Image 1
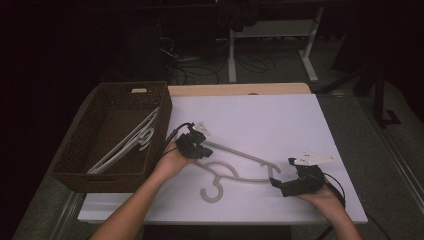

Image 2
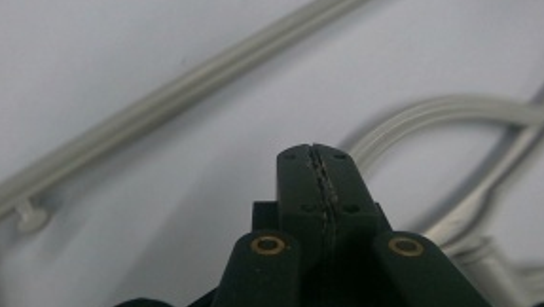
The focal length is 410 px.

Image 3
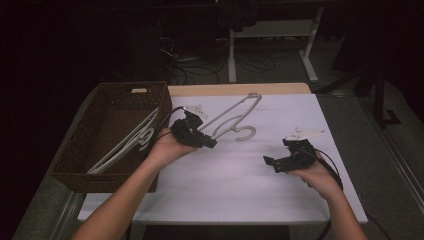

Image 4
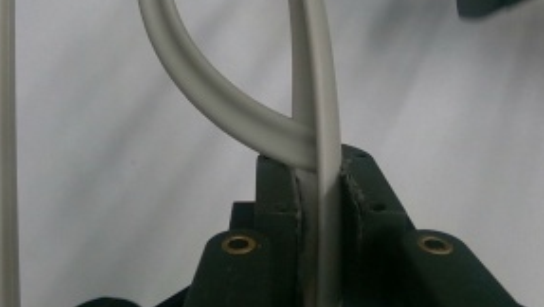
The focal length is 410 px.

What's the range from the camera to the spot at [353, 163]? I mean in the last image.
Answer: Somewhere near 3.8 in.
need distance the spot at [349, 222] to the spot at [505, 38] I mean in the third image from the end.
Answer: Approximately 6.0 in.
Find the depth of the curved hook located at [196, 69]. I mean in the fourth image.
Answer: 4.5 in from the camera.
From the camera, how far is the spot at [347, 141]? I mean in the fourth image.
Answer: Close to 10.2 in.
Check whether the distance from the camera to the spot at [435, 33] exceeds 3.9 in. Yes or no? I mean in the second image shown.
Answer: Yes.
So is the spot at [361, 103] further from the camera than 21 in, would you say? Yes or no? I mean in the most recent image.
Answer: No.
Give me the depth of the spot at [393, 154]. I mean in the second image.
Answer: It's 6.5 in away.
